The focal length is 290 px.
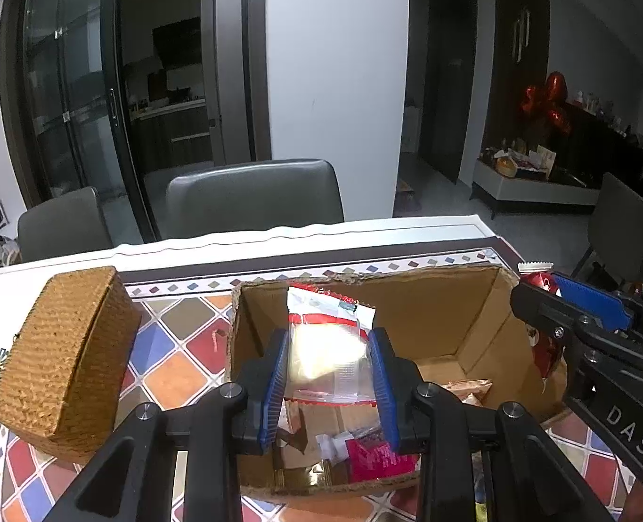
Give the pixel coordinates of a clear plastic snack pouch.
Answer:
(329, 357)

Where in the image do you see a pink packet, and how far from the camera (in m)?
[378, 455], 0.196 m

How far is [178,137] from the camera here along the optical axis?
272.3cm

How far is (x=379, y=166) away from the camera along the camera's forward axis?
1.301m

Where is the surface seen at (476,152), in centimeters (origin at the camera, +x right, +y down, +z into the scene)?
(134.3, -95.0, 214.8)

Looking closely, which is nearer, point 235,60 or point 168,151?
point 235,60

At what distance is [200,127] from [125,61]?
140.8 centimetres

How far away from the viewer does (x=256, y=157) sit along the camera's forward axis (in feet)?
3.919

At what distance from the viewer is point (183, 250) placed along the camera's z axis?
512mm

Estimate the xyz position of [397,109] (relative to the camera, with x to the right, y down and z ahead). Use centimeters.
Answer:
(33.5, -67.5, 113.1)

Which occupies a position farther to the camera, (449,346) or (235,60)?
(235,60)

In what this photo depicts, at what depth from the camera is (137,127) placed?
252.0cm

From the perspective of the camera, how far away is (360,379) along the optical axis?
106 mm

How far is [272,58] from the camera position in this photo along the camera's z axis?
933 mm

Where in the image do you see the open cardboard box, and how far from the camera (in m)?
[444, 300], 0.243 m

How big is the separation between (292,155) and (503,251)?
97.1cm

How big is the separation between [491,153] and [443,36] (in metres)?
1.539

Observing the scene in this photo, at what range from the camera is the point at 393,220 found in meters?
0.582

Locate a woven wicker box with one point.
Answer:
(67, 352)

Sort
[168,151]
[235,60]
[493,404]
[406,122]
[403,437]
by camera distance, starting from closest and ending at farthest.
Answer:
1. [403,437]
2. [493,404]
3. [235,60]
4. [168,151]
5. [406,122]

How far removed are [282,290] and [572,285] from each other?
7.51 inches
